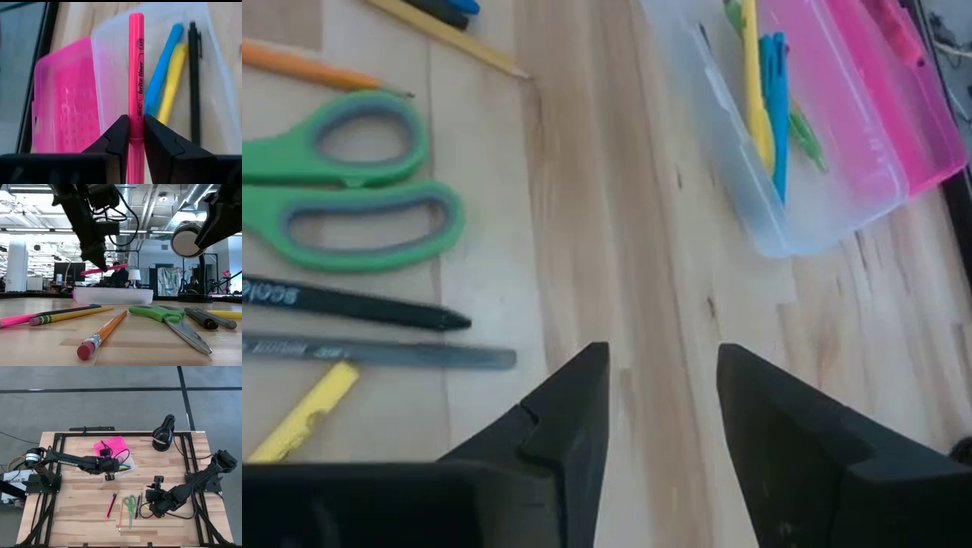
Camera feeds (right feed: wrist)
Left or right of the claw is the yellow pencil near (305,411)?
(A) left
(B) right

A

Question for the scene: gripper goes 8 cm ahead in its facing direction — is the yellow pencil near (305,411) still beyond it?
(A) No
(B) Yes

A

